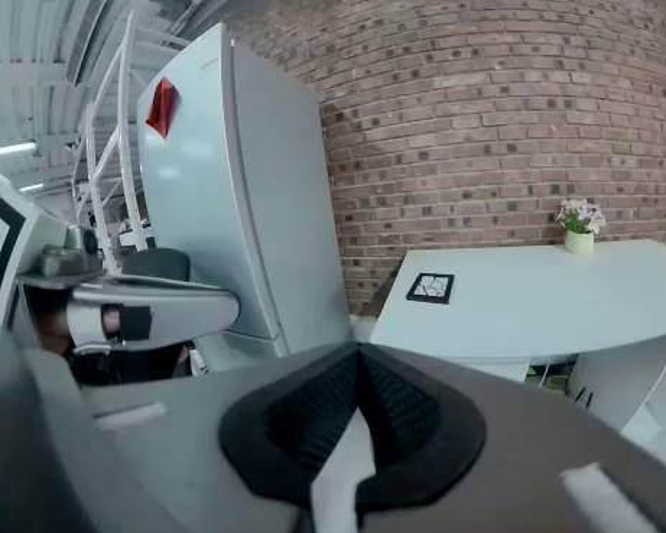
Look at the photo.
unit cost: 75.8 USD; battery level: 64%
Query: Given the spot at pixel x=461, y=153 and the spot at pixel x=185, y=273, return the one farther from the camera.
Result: For the spot at pixel x=461, y=153 versus the spot at pixel x=185, y=273, the deeper object is the spot at pixel x=461, y=153.
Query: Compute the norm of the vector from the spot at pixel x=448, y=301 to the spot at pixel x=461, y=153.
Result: Straight-line distance, the spot at pixel x=448, y=301 to the spot at pixel x=461, y=153: 59.7 centimeters.
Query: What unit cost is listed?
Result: 75.8 USD
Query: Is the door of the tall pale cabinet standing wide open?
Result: No, its door appears to be closed.
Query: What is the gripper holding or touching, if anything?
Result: Nothing clearly visible
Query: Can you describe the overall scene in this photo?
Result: The view looks over a dark gripper in an indoor space with a patterned brick wall. A tall pale refrigerator-like cabinet stands on the left with something red on its side, and a white table on the right holds a potted plant and a black-framed square item. White metal framework and ceiling lights are visible in the background on the left.
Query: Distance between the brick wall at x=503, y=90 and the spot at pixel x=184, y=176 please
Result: distance from the brick wall at x=503, y=90 to the spot at pixel x=184, y=176 is roughly 112.3 centimeters
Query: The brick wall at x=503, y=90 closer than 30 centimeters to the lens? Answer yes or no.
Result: no
